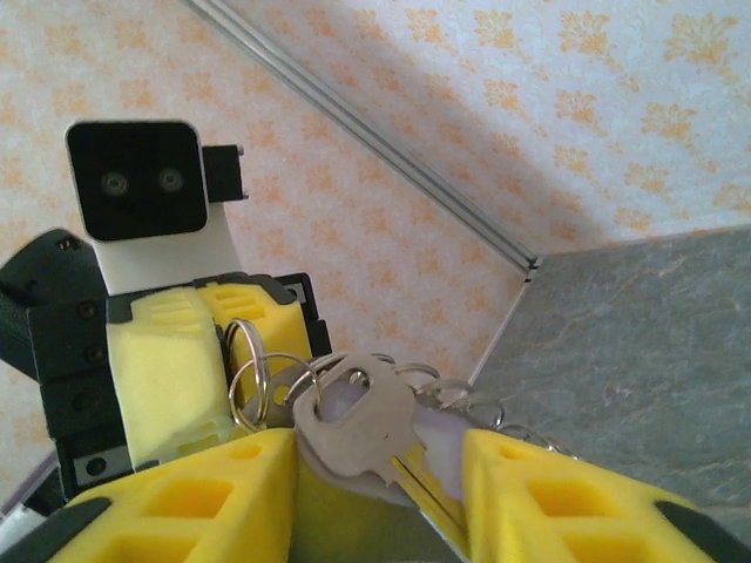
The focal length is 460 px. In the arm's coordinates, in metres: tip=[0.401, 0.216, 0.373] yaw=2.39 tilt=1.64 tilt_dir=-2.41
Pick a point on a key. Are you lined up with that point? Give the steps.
Key: pixel (352, 413)
Going straight down, the gripper lands at: (383, 450)
Gap right in the picture ≈ 0.001 m
Gap up in the picture ≈ 0.004 m
Picture right, in the arm's axes = (cos(yaw), sin(yaw)) = (cos(2.39), sin(2.39)) = (-0.731, 0.683)
Picture up, in the arm's axes = (-sin(yaw), cos(yaw)) = (-0.683, -0.731)
Move = gap right × picture right + gap up × picture up = 0.001 × (-0.731, 0.683) + 0.004 × (-0.683, -0.731) = (-0.003, -0.002) m
Target = tip + move = (0.401, 0.216) + (-0.003, -0.002) = (0.398, 0.214) m
Length of the move = √((-0.003)² + (-0.002)²) = 0.004 m
Lined up (within 0.02 m)? 0.004 < 0.02, so yes
